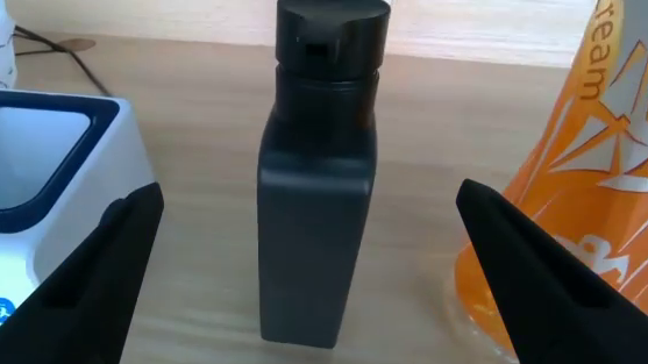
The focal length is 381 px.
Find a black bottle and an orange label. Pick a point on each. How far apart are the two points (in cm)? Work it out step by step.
Black bottle: at (319, 199), depth ≈ 10.7 cm
Orange label: at (576, 221), depth ≈ 12.5 cm
Difference across the image ≈ 8.7 cm
Depth difference = 12.5 − 10.7 = 1.8 cm
Total distance = √(difference across the image² + depth difference²) = √(8.7² + 1.8²) = 8.9 cm
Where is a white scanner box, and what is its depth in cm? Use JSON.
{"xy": [6, 221], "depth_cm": 14.8}
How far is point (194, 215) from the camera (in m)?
0.241
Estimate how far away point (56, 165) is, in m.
0.175
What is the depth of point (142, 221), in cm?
10.2
